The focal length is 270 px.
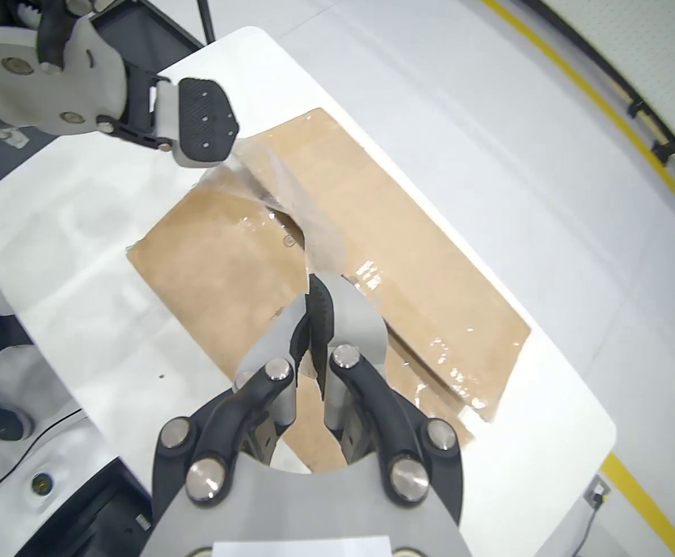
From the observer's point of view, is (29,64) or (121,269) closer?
(29,64)

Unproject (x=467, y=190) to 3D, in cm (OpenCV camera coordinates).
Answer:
(57.2, -38.3, 124.6)

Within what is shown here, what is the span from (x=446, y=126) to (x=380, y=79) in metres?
0.389

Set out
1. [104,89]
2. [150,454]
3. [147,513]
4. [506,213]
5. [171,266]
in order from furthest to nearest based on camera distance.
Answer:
1. [506,213]
2. [147,513]
3. [150,454]
4. [171,266]
5. [104,89]

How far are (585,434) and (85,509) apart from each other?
85.9cm

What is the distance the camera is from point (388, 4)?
4.670 feet

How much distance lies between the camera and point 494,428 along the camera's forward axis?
0.415 metres

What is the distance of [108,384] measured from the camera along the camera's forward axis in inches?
12.74

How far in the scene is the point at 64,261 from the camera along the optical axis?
34.2cm

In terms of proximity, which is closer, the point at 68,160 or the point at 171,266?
the point at 171,266

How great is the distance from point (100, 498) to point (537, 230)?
168.1cm

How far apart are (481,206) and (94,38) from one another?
4.476ft

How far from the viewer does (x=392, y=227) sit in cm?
25.9

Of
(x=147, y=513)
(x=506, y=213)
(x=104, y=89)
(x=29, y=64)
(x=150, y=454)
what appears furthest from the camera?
(x=506, y=213)

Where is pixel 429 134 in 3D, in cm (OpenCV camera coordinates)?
(41.7, -65.6, 127.4)

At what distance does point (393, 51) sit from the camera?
53.19 inches

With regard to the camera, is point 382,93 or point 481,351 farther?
point 382,93

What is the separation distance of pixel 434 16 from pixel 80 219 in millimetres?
1975

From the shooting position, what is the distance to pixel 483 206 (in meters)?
1.243

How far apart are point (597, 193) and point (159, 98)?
6.281 ft

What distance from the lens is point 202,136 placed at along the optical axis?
0.576ft

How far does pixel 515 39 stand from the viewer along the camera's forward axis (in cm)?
153.7

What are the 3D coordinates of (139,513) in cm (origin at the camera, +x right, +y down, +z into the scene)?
(-36.1, 43.3, 45.5)
